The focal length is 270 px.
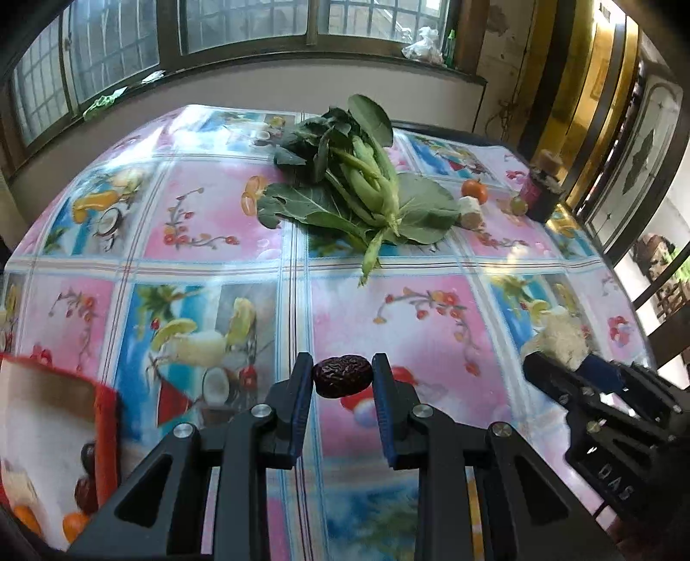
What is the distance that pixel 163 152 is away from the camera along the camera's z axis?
21.5 centimetres

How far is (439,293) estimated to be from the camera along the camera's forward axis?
0.186m

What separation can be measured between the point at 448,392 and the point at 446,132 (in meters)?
0.460

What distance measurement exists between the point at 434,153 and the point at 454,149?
0.065 meters

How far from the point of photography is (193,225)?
196 mm

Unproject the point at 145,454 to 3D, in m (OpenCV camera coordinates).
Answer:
(-0.116, 0.096, 0.102)

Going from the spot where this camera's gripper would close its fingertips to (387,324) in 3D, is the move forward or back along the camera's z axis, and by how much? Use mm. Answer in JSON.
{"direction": "forward", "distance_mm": 37}

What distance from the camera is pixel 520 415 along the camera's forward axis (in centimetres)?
13.2

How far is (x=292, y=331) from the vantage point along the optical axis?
0.161 m

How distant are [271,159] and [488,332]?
26.0 centimetres

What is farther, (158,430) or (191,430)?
(158,430)

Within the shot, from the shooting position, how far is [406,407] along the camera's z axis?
0.080 meters

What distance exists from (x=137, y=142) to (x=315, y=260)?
11.17 inches

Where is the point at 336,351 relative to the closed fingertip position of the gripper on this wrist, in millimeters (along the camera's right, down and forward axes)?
(-3, 0, 24)

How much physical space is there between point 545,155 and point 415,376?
0.947 ft

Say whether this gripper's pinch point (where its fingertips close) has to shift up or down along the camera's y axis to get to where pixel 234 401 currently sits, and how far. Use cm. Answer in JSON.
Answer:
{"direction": "down", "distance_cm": 2.7}

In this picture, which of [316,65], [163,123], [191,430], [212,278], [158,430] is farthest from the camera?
[316,65]

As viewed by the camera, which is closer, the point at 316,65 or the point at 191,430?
the point at 191,430

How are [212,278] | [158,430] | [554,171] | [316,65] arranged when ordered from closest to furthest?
1. [158,430]
2. [212,278]
3. [554,171]
4. [316,65]

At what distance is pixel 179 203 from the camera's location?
0.199 meters

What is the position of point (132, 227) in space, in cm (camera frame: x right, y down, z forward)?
(-18.4, -5.6, 17.5)

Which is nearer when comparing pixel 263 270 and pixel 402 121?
pixel 263 270

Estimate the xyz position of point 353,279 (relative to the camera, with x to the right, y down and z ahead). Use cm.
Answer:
(0.8, -0.9, 18.7)

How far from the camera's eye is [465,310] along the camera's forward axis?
0.178 metres

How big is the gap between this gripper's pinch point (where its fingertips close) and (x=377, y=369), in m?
0.031

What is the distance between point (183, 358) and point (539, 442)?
24.0cm

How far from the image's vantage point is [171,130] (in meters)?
0.235
